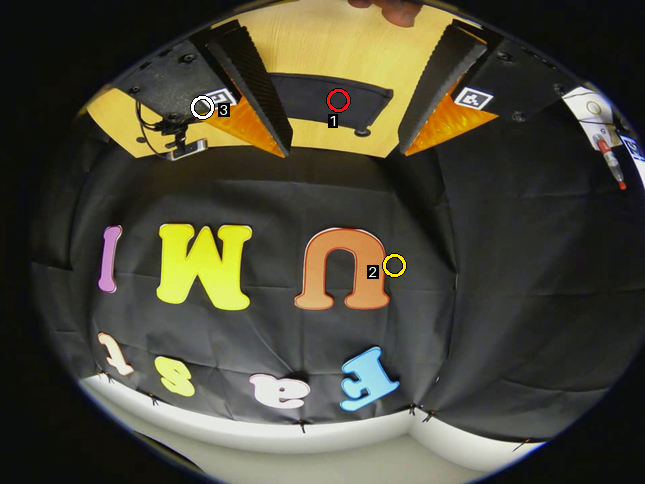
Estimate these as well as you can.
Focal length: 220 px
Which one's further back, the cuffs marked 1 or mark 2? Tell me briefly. Of the pair the cuffs marked 1 and mark 2, the one farther out is mark 2.
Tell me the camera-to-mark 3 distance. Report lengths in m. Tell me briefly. In camera coordinates, mark 3 has a depth of 0.065 m.
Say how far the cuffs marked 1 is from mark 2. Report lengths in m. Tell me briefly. The cuffs marked 1 and mark 2 are 0.639 m apart.
